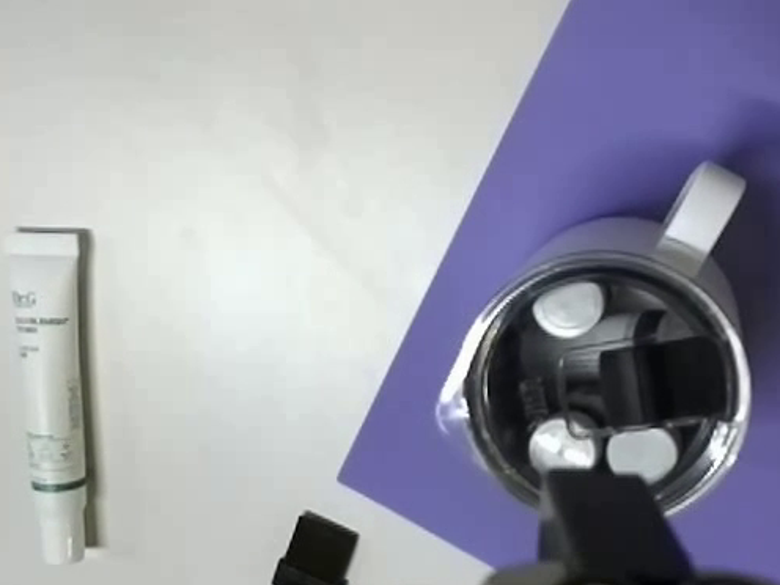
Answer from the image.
Could you figure out which of the white tube and the black slider is farther away?
The white tube.
How wide must the gripper open to fit around the black slider?
0.9 inches.
What's the span of the black slider along its longest direction?
1.5 inches.
